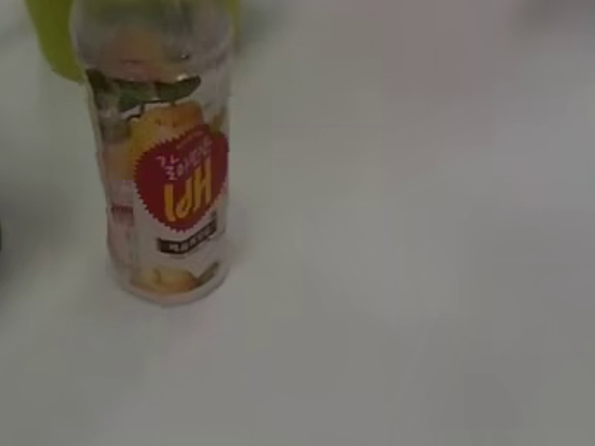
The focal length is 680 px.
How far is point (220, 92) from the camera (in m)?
0.295
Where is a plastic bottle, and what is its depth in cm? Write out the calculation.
Pixel: (153, 44)
Opposite edges: (89, 84), (230, 59)
Apparent span = √((230 − 89)² + (84 − 59)²) = 143 px
Real span ≈ 6.0 cm
Depth = focal length × real span / apparent span = 680 × 6.0 / 143 = 28.5 cm
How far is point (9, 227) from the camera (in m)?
0.409
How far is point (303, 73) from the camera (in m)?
0.519
